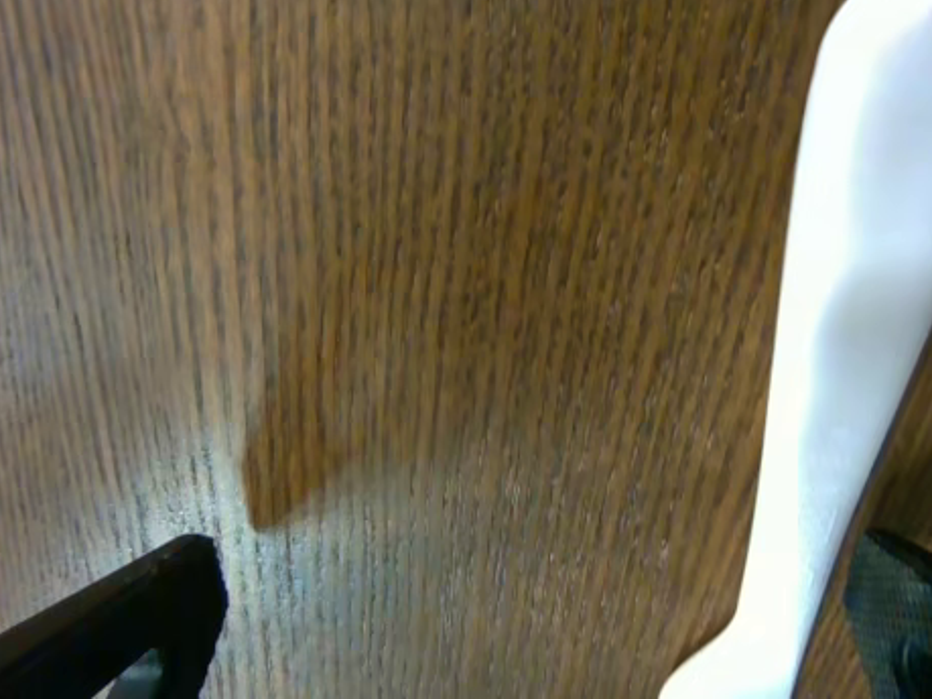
**Question:** Is the spoon at pixel <928, 41> on the gripper's right or left side?
**Answer:** Right

**Question:** i need the depth for the spoon at pixel <928, 41>
**Answer:** 2.6 in

